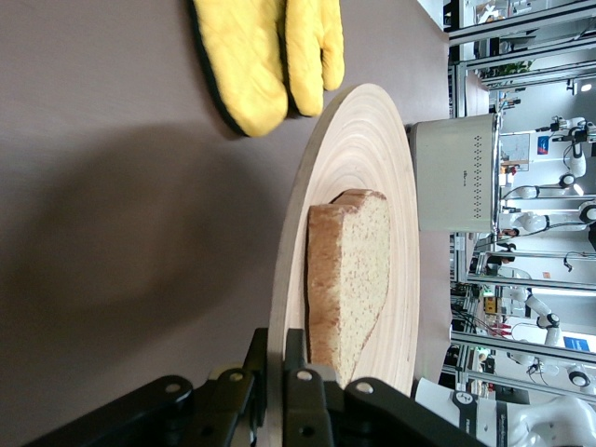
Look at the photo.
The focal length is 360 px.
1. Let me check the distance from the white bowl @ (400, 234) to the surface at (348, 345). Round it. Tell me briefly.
I can't answer that: there isn't a white bowl in the photo.
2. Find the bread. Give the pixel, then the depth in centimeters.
(349, 280), 19 centimeters
